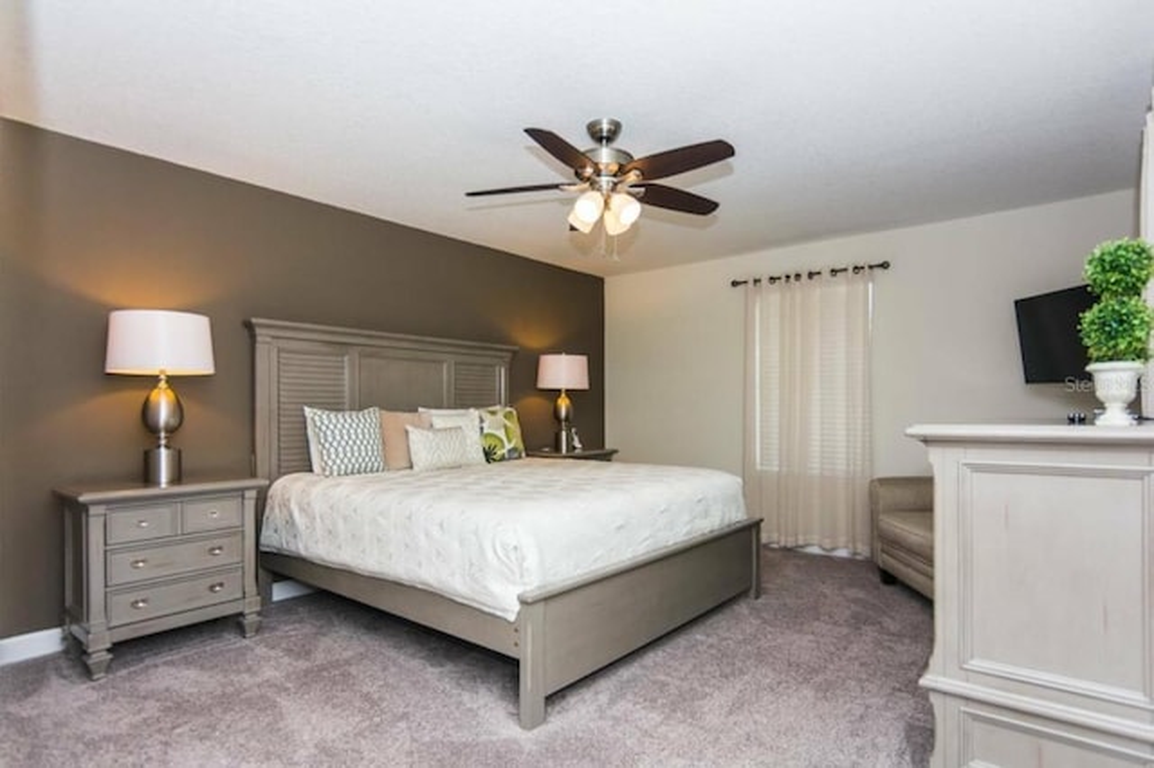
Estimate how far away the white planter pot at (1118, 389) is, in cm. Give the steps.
Edges: (1115, 360), (1115, 427)
Actual size ≈ 17.9 cm
Size in pixels = 427 − 360 = 67 px
Focal length ≈ 650 px
Depth = focal length × actual size / size in pixels = 650 × 17.9 / 67 = 173.7 cm
